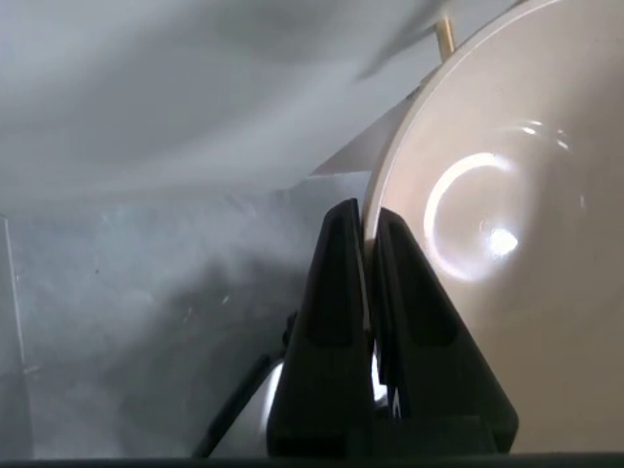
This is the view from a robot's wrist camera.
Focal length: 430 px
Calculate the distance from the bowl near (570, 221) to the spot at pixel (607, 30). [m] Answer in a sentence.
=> The estimated distance from the spot at pixel (607, 30) to the bowl near (570, 221) is 0.071 m.
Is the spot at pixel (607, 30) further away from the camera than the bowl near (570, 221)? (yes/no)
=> No.
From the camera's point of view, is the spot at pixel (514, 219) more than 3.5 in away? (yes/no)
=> Yes.
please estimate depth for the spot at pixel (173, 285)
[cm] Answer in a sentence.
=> The range from the camera to the spot at pixel (173, 285) is 71.7 cm.
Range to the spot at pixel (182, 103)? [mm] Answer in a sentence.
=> Measured from the camera, the spot at pixel (182, 103) is 305 mm away.
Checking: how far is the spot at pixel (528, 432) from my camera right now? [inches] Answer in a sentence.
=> From the viewpoint of this photo, the spot at pixel (528, 432) is 5.5 in away.
